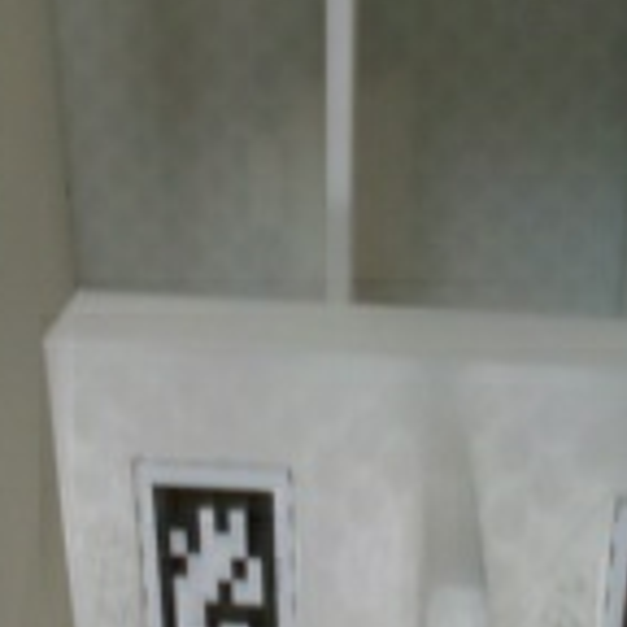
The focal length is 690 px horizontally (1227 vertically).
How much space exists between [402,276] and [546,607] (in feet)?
0.20

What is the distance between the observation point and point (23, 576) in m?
0.14

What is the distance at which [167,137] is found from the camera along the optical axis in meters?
0.15

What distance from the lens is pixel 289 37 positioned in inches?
5.80

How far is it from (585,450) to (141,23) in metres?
0.10

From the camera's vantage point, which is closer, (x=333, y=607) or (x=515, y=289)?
(x=333, y=607)

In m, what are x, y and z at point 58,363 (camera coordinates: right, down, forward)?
(-0.041, 0.005, 0.112)

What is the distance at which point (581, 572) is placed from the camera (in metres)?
0.10

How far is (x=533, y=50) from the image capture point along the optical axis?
0.14m

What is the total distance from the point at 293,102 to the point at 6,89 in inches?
2.26

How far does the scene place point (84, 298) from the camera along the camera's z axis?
119 millimetres

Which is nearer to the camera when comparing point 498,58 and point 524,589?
point 524,589

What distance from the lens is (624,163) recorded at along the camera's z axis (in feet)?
0.48

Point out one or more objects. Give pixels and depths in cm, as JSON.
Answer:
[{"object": "white panel", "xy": [398, 441], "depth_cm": 10.6}]

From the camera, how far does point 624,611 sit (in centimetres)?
10.6

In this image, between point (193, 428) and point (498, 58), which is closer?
point (193, 428)

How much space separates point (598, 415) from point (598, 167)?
57mm

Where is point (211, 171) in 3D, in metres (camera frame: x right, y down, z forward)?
(-0.023, -0.018, 0.155)
